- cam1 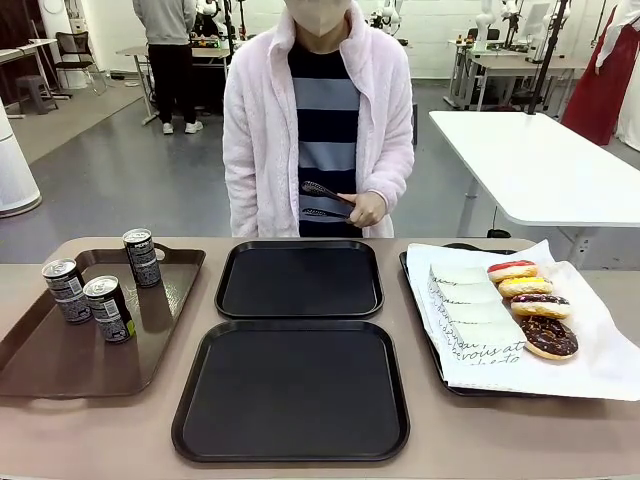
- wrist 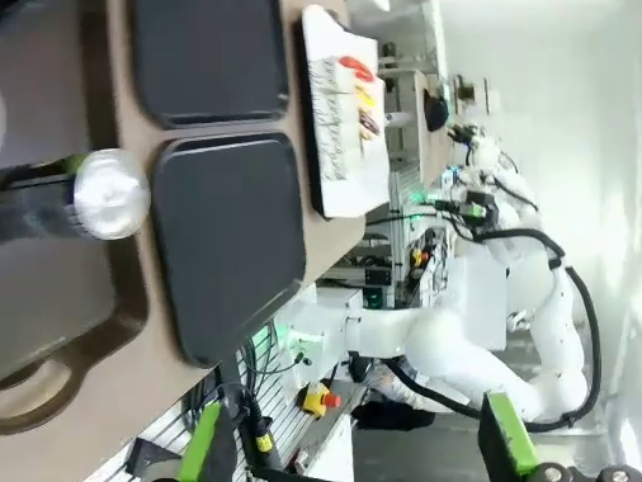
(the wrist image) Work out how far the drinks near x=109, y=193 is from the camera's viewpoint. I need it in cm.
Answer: 24.0 centimetres
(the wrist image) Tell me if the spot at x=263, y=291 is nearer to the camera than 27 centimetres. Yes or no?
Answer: no
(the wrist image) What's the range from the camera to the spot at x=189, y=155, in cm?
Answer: 49.7 centimetres
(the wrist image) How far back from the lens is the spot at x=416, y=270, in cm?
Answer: 297.5 centimetres
